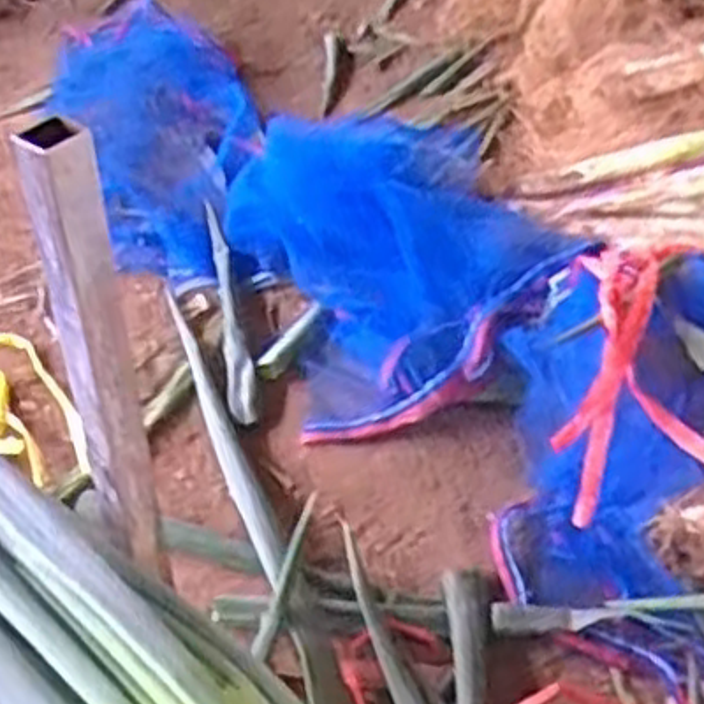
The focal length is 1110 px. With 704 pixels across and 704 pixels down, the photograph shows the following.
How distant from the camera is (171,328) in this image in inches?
44.02

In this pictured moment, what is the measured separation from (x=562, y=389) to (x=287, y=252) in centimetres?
34.2

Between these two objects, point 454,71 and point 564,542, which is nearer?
point 564,542

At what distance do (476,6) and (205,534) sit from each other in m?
0.99

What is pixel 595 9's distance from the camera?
1.36 metres

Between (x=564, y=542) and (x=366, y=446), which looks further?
(x=366, y=446)

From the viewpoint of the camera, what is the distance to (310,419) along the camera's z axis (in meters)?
1.02

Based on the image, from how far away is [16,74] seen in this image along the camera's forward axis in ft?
4.80

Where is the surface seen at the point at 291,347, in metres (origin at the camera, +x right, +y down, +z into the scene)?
(-0.059, -0.004, 1.072)

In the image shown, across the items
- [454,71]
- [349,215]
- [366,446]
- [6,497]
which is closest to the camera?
[6,497]

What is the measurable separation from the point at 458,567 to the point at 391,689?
0.12m

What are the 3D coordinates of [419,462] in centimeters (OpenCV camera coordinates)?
(6.0, 9.7, 98.7)

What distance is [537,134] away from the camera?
1.40 meters

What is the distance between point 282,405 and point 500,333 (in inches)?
8.30

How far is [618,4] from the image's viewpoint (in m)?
1.36

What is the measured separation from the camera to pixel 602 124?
1238 mm

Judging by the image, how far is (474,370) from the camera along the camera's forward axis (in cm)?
101.0

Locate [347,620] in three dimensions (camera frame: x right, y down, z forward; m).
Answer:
(-0.003, 0.207, 0.855)

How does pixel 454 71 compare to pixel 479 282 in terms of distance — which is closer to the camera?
pixel 479 282

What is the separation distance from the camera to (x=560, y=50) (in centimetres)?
142.6

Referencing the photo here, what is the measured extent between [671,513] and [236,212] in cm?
58.7

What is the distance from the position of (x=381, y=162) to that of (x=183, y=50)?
41.8 cm

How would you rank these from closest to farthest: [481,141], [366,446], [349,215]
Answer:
[366,446] < [349,215] < [481,141]
